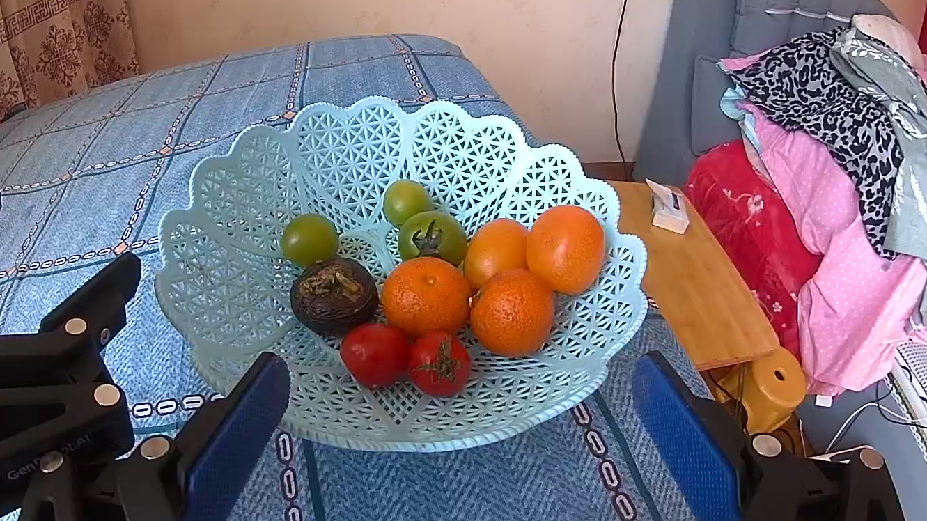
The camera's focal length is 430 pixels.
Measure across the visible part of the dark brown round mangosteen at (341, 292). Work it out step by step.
Physical span: about 4.0 cm
Opposite edges: (296, 317), (373, 276)
Span in the image = sqrt((373 - 296)^2 + (317 - 276)^2) = 87 px
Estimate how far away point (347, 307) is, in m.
0.178
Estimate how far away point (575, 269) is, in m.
0.183
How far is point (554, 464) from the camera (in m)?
0.152
